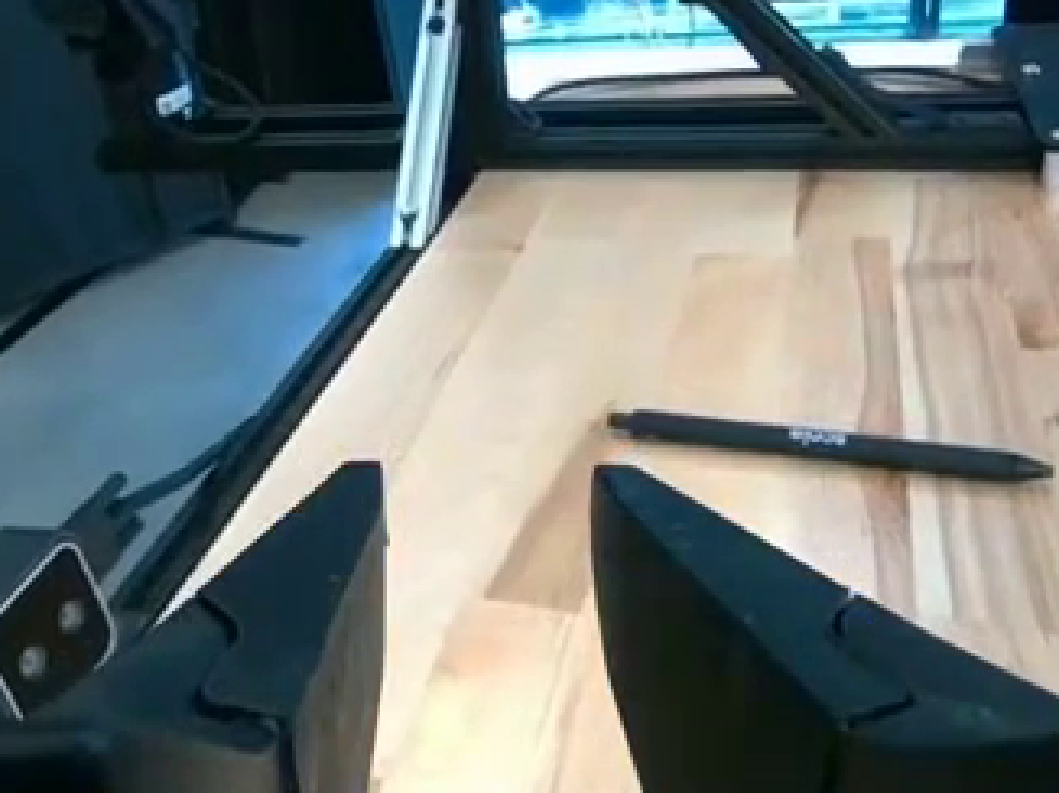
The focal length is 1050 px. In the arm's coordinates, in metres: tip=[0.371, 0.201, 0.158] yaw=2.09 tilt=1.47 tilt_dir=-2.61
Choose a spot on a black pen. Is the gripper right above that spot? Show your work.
Black pen: pixel (651, 424)
Spot straight below the gripper: below the picture
Error right in the picture ≈ 0.062 m
Error up in the picture ≈ 0.247 m
Picture right, in the arm's axes = (cos(yaw), sin(yaw)) = (cos(2.09), sin(2.09)) = (-0.496, 0.868)
Picture up, in the arm's axes = (-sin(yaw), cos(yaw)) = (-0.868, -0.496)
Move = error right · picture right + error up · picture up = 0.062 · (-0.496, 0.868) + 0.247 · (-0.868, -0.496) = (-0.245, -0.069) m
Target = tip + move = (0.371, 0.201) + (-0.245, -0.069) = (0.126, 0.132) m
Length of the move = √((-0.245)² + (-0.069)²) = 0.255 m
Lined up (within 0.02 m)? 0.255 ≥ 0.02, so no
